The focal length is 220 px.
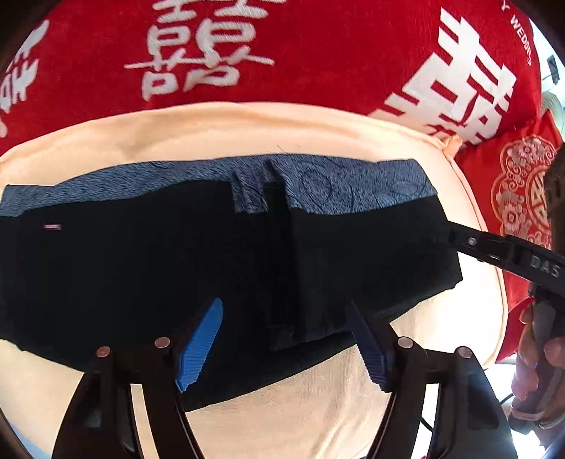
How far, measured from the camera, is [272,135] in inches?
9.75

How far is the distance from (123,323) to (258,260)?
0.13m

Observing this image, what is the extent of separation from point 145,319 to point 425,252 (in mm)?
269

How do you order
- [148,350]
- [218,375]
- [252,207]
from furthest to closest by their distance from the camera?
[252,207]
[218,375]
[148,350]

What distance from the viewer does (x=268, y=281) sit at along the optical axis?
17.2cm

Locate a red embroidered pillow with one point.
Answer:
(514,190)

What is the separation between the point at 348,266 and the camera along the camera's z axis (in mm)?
169

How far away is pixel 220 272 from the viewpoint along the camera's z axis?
0.17 m

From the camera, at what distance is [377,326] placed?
3.18 inches

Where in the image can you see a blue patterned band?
(354, 186)

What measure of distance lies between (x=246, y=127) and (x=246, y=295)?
0.638ft

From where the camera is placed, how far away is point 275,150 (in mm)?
241

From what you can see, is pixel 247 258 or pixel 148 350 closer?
pixel 148 350

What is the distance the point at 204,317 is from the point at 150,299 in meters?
0.10

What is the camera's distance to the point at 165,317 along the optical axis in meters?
0.15

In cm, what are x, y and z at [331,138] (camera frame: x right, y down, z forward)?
(6.4, -12.0, 26.5)

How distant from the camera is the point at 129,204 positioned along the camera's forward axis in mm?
175

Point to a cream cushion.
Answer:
[283,418]

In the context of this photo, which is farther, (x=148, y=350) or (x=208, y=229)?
(x=208, y=229)

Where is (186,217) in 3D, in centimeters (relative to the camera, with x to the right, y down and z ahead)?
(-8.4, -1.1, 18.0)
